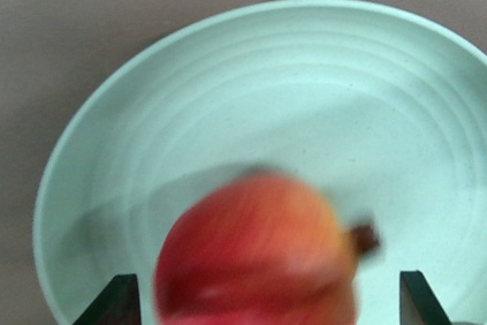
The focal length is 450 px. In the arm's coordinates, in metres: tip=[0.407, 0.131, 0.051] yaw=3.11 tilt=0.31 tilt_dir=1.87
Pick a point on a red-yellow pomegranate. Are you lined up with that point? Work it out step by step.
Red-yellow pomegranate: at (260, 278)
Going straight down, the gripper lands at: (270, 282)
Gap right in the image: about -0.004 m
Gap up in the image: about 0.009 m
Image right, in the arm's axes = (cos(yaw), sin(yaw)) = (cos(3.11), sin(3.11)) = (-1.000, 0.032)
Image up, in the arm's axes = (-sin(yaw), cos(yaw)) = (-0.032, -1.000)
Move = gap right * image right + gap up * image up = -0.004 * (-1.000, 0.032) + 0.009 * (-0.032, -1.000) = (0.004, -0.009) m
Target = tip + move = (0.407, 0.131) + (0.004, -0.009) = (0.411, 0.122) m
Length of the move = sqrt(0.004^2 + (-0.009)^2) = 0.010 m
Lined up (within 0.02 m)? 0.010 < 0.02, so yes
